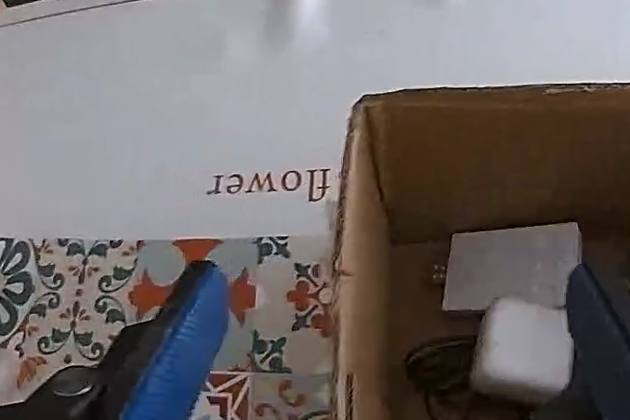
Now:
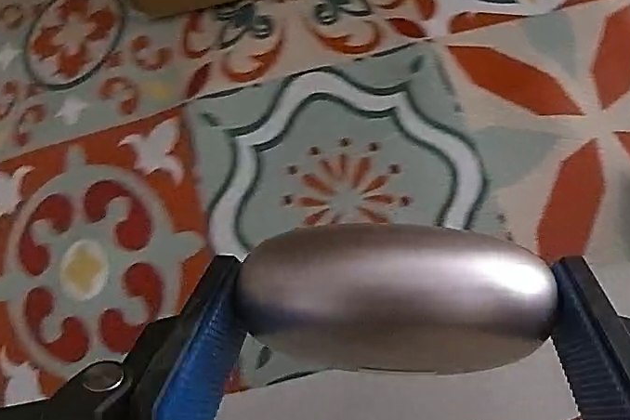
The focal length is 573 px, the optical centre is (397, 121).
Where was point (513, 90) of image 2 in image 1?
out of view
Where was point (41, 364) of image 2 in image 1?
out of view
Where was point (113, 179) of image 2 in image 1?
out of view
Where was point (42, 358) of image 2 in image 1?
out of view
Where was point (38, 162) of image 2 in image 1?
out of view
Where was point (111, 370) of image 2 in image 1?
on the gripper
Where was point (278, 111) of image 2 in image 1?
out of view
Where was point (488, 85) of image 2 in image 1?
out of view
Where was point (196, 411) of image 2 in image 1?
on the gripper
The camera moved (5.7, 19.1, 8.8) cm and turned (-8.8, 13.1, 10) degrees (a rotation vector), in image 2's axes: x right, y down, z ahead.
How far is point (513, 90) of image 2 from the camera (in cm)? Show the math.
In image 1: out of view, so can't triangulate
Estimated depth: about 19.9 cm
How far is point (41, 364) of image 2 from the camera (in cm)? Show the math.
In image 1: out of view, so can't triangulate
Estimated depth: about 15.0 cm
